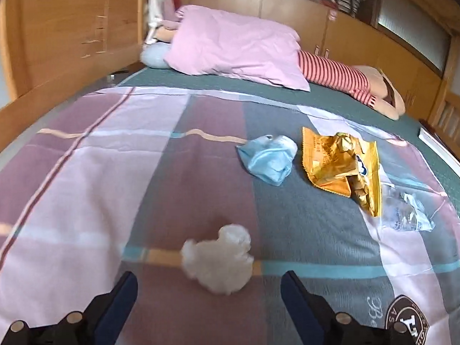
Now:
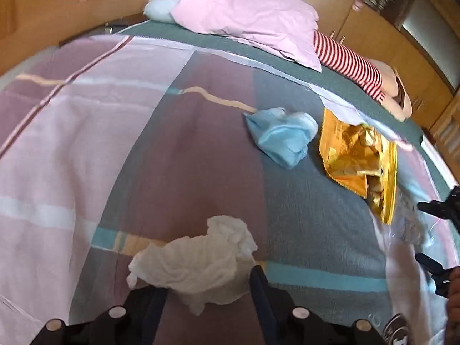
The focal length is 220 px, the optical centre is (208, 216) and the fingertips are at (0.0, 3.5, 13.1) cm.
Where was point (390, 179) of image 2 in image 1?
[374, 176]
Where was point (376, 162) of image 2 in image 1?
[354, 164]
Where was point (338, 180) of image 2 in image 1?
[323, 187]
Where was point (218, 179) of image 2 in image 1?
[218, 202]
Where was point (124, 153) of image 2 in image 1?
[142, 189]
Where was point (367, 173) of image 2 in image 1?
[346, 175]
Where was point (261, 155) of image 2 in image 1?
[252, 178]
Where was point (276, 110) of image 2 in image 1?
[262, 138]
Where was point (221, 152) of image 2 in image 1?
[218, 180]
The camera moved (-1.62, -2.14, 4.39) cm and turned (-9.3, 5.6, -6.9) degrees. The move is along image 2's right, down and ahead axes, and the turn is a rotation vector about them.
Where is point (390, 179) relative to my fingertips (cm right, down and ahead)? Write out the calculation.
In image 1: (374, 176)
Lens distortion: too large to triangulate
Depth ≈ 20.2 cm
Right of the camera ≈ 23.1 cm
Down from the camera ≈ -4.7 cm
Offset = (right, down, depth) − fingertips = (23.1, -4.7, 20.2) − (0.0, 3.5, 13.1) = (23.1, -8.2, 7.1) cm
Between the fingers? no
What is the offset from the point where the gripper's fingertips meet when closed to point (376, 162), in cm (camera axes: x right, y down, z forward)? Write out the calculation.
In image 1: (354, 164)
Lens distortion: too large to triangulate
Depth ≈ 18.1 cm
Right of the camera ≈ 18.3 cm
Down from the camera ≈ -5.9 cm
Offset = (right, down, depth) − fingertips = (18.3, -5.9, 18.1) − (0.0, 3.5, 13.1) = (18.3, -9.4, 5.0) cm
Between the fingers? no
